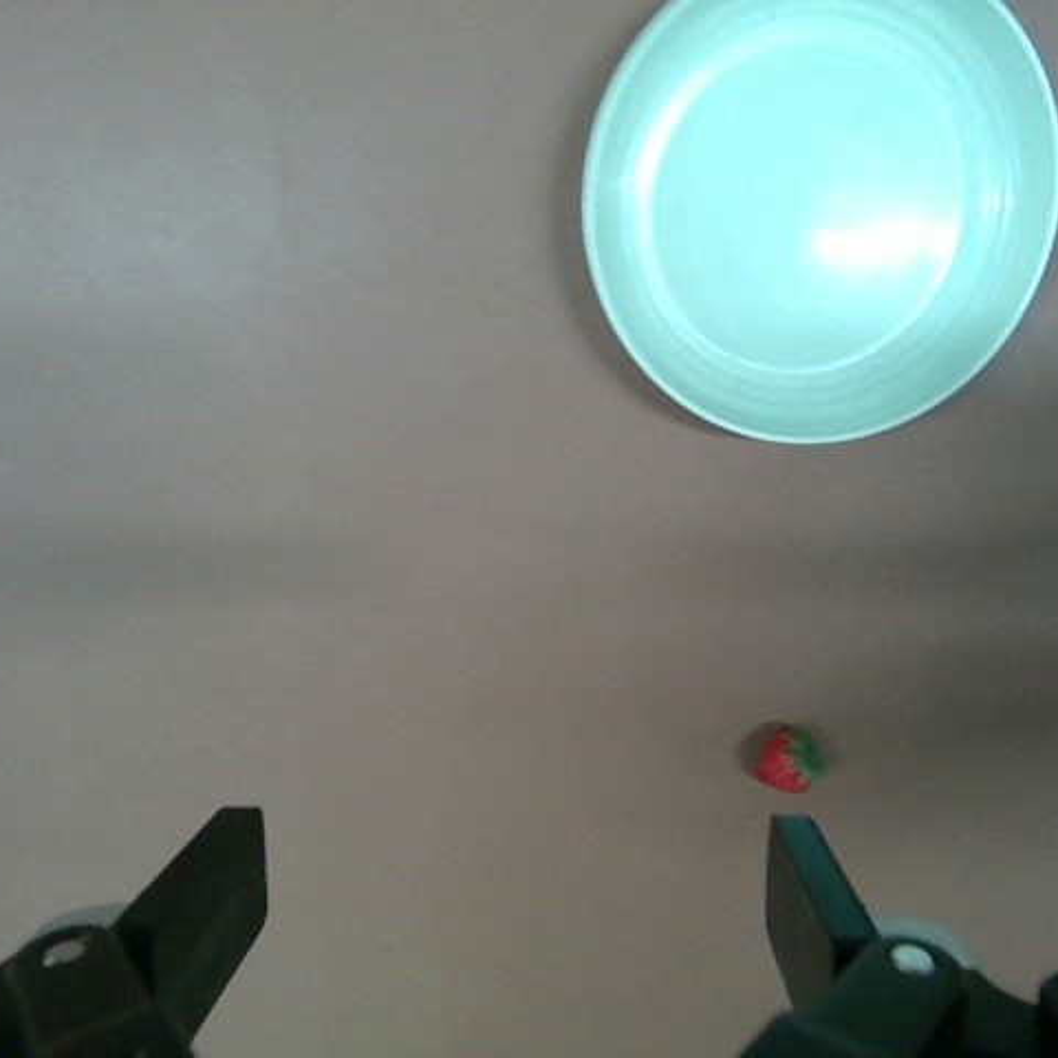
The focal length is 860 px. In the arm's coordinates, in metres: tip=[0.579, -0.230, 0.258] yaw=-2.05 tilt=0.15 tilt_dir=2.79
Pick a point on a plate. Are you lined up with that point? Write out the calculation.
Plate: at (825, 177)
Spot straight below the gripper: (538, 540)
Gap right in the image ≈ 0.129 m
Gap up in the image ≈ 0.162 m
Image right, in the arm's axes = (cos(yaw), sin(yaw)) = (cos(-2.05), sin(-2.05)) = (-0.461, -0.887)
Image up, in the arm's axes = (-sin(yaw), cos(yaw)) = (0.887, -0.461)
Move = gap right × image right + gap up × image up = 0.129 × (-0.461, -0.887) + 0.162 × (0.887, -0.461) = (0.084, -0.189) m
New position = tip + move = (0.579, -0.230) + (0.084, -0.189) = (0.663, -0.419) m
Length of the move = √(0.084² + (-0.189)²) = 0.207 m
Lined up (within 0.02 m)? 0.207 ≥ 0.02, so no
